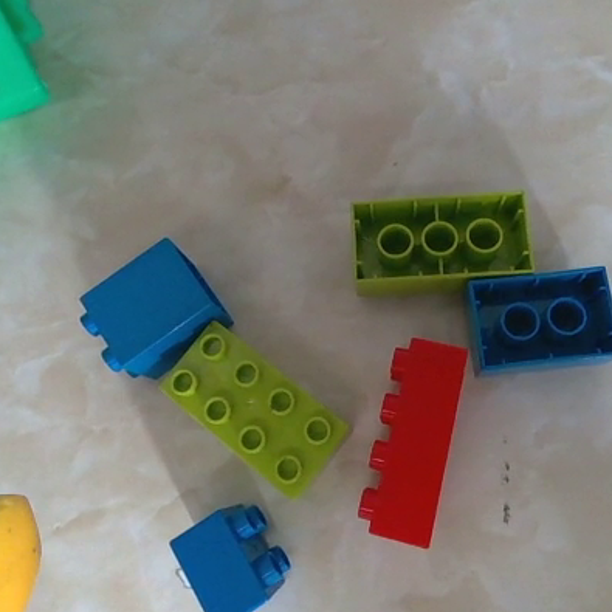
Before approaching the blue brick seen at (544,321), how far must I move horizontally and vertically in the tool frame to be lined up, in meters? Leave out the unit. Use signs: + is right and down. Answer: 0.073, 0.026
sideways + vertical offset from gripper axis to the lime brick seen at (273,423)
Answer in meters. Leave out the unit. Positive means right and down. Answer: -0.021, 0.059
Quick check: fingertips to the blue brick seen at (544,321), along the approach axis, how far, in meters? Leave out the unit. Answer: 0.117
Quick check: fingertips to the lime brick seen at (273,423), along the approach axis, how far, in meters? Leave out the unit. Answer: 0.103
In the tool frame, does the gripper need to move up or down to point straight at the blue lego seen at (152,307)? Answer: down
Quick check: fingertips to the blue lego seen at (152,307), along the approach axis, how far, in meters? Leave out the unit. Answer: 0.122
